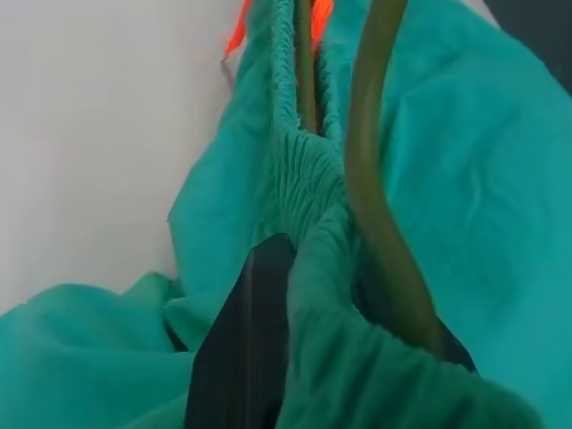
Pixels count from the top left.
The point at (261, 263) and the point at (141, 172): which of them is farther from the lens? the point at (141, 172)
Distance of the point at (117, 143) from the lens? about 25.7 cm
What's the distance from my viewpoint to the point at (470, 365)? about 6.7 cm
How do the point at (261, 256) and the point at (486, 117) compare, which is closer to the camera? the point at (261, 256)
